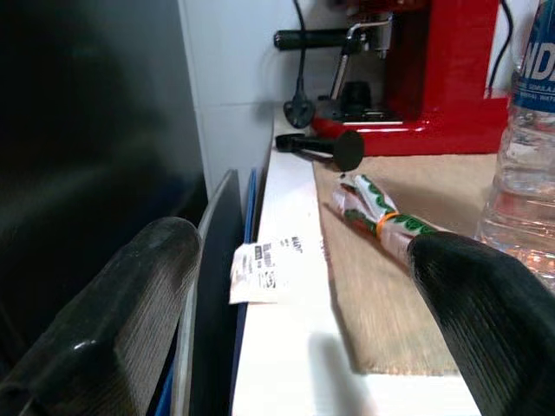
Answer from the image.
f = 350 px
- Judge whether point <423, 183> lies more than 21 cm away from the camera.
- yep
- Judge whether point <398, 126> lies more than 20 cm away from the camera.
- yep
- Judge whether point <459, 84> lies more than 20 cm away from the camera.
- yep
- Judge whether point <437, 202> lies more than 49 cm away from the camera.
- nope
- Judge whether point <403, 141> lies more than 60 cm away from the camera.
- nope
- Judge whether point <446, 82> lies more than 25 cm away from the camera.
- yep
